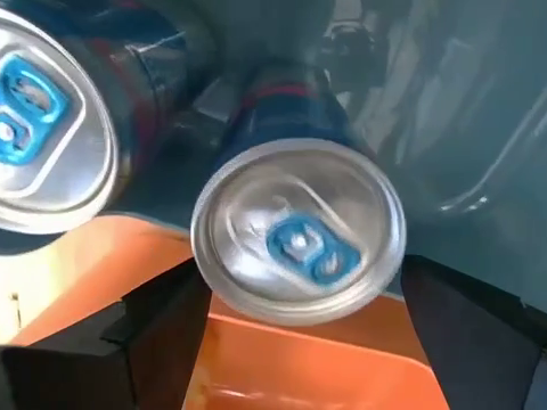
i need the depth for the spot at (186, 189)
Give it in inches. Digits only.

7.1

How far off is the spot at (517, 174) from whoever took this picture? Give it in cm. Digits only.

21.8

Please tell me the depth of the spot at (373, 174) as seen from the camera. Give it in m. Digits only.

0.081

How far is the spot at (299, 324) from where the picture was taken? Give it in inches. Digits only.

3.7

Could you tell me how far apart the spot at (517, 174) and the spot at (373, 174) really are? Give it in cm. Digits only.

18.6

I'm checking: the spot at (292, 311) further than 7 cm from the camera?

yep

